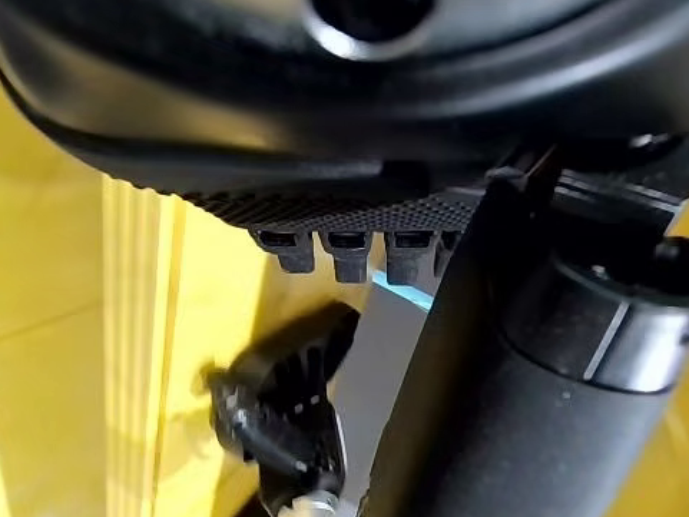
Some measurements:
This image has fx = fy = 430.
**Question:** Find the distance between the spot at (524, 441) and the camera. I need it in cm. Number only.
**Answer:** 5.4

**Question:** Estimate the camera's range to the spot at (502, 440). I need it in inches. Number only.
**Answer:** 2.2

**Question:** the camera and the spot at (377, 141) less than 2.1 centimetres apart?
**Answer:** no

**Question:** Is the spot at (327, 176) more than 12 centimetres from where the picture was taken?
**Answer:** no

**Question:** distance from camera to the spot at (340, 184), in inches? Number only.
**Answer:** 2.6

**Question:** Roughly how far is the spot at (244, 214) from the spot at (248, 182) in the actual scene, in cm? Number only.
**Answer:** 2.8

